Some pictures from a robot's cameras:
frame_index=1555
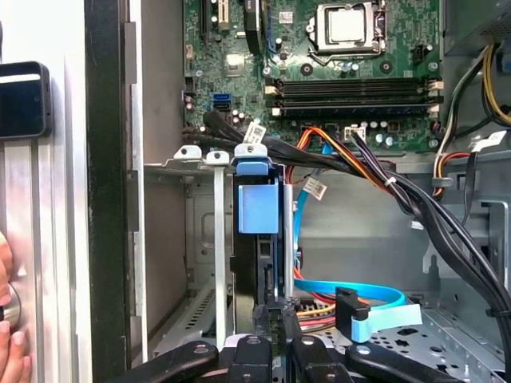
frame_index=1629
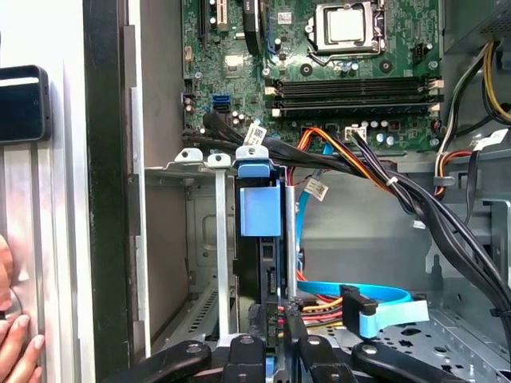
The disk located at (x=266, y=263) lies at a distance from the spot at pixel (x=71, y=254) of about 10.5 in.
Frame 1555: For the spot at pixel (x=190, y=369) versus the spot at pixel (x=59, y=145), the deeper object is the spot at pixel (x=59, y=145).
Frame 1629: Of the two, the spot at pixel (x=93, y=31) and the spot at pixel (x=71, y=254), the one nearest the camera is the spot at pixel (x=93, y=31).
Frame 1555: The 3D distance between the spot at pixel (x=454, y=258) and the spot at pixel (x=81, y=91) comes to 14.7 in.
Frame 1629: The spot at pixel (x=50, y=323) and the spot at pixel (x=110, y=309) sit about 10.1 in from each other.
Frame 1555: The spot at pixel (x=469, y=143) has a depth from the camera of 12.0 in.
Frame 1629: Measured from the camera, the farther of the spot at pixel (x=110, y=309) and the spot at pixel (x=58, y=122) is the spot at pixel (x=58, y=122).
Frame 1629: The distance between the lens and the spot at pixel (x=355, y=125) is 11.0 in.
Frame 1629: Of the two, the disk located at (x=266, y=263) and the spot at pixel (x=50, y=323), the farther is the spot at pixel (x=50, y=323).
